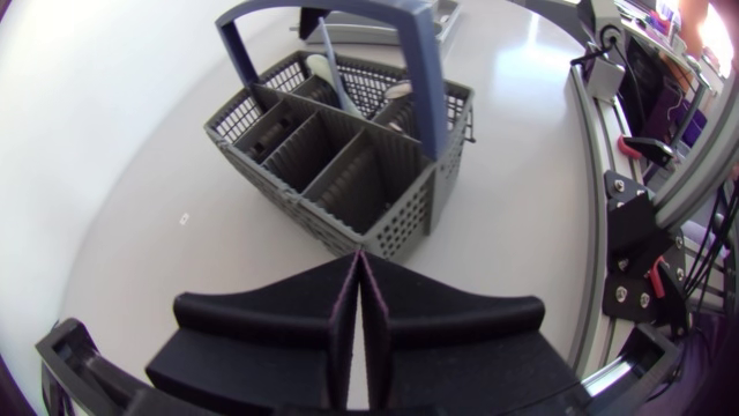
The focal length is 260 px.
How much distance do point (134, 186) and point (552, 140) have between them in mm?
768

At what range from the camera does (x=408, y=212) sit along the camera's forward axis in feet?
0.603

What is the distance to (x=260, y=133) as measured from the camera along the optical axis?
0.867ft

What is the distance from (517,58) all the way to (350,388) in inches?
22.52

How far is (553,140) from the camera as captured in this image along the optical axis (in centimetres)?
27.9

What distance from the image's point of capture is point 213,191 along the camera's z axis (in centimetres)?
34.7

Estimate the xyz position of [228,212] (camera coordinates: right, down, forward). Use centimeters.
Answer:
(-17.4, 3.1, 31.8)

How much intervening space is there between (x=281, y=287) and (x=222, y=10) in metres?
0.869

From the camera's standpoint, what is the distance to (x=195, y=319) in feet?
0.122

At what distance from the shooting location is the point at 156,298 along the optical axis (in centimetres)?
26.2

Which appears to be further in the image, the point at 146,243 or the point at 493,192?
the point at 146,243

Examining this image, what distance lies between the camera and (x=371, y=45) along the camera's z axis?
1.613 ft

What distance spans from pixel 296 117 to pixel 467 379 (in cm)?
28.5

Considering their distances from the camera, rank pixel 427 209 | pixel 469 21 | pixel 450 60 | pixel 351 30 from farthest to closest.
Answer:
pixel 469 21 → pixel 351 30 → pixel 450 60 → pixel 427 209

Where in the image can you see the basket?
(345, 184)

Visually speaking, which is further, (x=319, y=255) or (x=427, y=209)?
(x=319, y=255)

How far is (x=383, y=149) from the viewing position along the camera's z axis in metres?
0.223

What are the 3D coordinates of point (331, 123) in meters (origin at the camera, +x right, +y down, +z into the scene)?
(-0.026, -0.064, 0.249)
